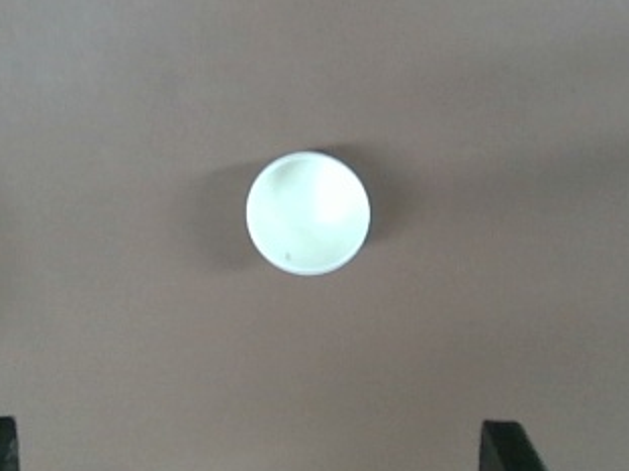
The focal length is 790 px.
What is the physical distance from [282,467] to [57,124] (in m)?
0.31

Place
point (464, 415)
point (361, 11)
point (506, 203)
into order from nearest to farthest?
1. point (361, 11)
2. point (506, 203)
3. point (464, 415)

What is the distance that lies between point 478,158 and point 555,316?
0.451 ft

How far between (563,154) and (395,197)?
0.13m

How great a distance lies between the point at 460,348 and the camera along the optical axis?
61.0 centimetres

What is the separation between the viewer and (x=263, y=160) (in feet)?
1.86

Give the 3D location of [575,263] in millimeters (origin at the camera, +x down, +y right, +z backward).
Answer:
(20, 197, -599)

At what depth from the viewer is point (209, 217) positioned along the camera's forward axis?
576mm

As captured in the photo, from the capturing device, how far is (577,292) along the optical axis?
0.60m

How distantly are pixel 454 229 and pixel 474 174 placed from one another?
0.04m

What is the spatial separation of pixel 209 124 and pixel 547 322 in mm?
296

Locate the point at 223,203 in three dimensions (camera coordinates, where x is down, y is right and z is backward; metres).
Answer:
(-0.024, -0.067, -0.574)

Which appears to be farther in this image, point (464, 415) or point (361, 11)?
point (464, 415)

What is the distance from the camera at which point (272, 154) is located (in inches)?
22.31

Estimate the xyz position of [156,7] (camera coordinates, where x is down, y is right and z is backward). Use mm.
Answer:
(-161, -111, -538)

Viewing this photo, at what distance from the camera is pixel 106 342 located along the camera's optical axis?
0.59m

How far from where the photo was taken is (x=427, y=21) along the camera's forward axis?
21.67 inches

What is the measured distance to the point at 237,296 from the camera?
0.59 metres

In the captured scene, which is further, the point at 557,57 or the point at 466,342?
the point at 466,342

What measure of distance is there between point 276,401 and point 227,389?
0.04 meters

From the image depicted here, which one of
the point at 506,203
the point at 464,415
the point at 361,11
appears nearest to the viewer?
the point at 361,11

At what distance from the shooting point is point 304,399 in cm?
61.3

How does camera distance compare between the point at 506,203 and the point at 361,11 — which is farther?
the point at 506,203
